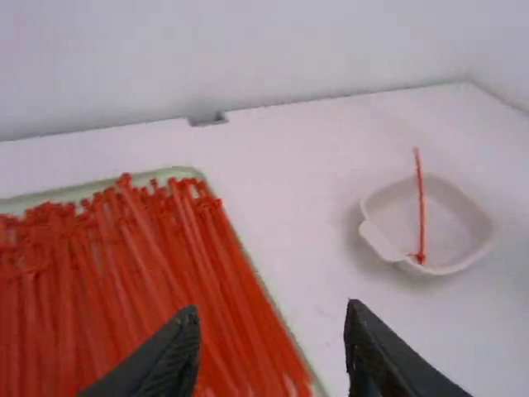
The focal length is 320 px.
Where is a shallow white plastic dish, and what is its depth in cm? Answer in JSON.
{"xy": [459, 231], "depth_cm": 46.3}
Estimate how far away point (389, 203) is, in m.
0.47
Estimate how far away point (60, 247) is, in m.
0.32
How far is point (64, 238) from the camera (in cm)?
32.8
